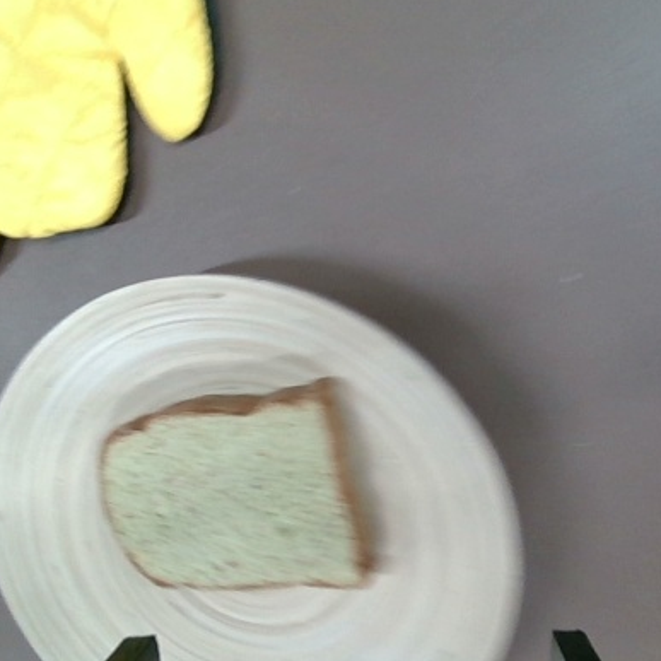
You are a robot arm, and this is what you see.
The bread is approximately 13.9 cm in width.
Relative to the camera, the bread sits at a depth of 35.6 cm.
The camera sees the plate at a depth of 33.9 cm.
